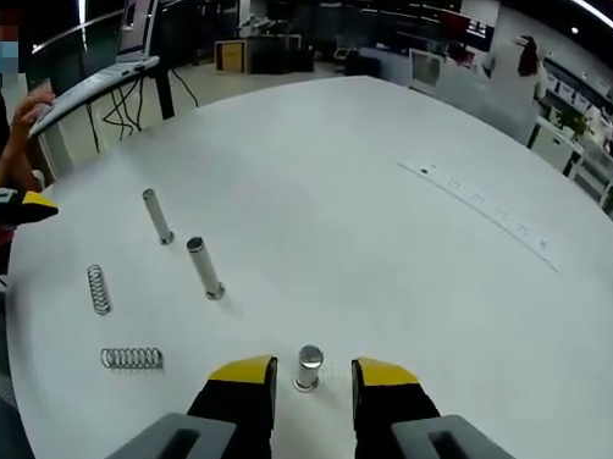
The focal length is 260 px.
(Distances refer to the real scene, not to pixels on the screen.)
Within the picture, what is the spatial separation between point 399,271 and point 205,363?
0.177 m

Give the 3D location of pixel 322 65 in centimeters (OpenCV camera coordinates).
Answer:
(30.3, -314.7, 422.7)

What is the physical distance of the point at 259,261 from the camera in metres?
0.220

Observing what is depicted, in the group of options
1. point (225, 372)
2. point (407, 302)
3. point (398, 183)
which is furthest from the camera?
point (398, 183)

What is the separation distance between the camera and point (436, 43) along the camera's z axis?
295.1 cm

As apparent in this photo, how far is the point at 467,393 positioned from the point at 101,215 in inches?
16.79

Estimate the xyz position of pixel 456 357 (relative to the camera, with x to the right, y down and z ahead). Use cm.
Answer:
(11.8, 9.8, 16.1)

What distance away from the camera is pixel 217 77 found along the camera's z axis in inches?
157.72

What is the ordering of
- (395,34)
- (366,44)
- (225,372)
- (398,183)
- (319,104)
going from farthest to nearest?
(366,44) → (395,34) → (319,104) → (398,183) → (225,372)

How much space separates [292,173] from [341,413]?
267mm

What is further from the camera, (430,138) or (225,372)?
(430,138)

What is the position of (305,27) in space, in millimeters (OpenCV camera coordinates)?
(-21, -3782, 3743)

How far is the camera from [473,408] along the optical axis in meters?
0.128

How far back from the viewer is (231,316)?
18.1 centimetres

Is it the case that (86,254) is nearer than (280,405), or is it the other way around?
(280,405)

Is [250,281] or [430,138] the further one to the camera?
[430,138]

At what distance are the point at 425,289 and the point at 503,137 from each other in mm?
746

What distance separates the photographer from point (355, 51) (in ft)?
12.534

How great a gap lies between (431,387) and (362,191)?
0.742 feet

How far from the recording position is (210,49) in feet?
13.256

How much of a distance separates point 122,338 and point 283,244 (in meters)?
0.166

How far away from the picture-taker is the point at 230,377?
0.080 metres

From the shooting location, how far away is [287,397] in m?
0.141
